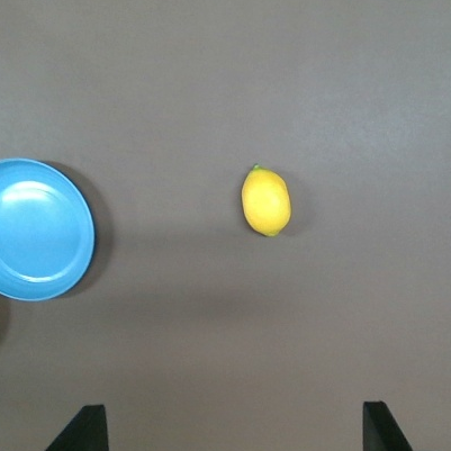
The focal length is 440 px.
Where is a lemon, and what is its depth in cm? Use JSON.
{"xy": [265, 197], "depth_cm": 53.2}
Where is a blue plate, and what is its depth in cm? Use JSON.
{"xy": [23, 217], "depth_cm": 60.8}
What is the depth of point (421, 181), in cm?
57.2
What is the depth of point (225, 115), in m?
0.574
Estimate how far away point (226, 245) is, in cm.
60.6
